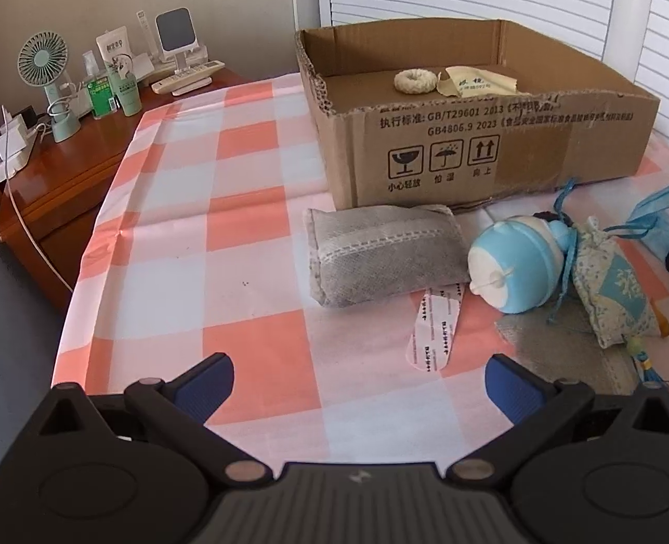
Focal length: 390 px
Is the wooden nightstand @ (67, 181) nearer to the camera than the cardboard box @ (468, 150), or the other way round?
the cardboard box

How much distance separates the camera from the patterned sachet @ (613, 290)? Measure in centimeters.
14.1 centimeters

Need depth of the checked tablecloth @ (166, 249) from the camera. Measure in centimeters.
23.7 centimeters

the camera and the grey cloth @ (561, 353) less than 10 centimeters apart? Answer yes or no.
no

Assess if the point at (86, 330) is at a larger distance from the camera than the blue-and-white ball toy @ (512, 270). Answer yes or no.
yes

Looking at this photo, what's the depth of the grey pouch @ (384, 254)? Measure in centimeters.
19.4 centimeters

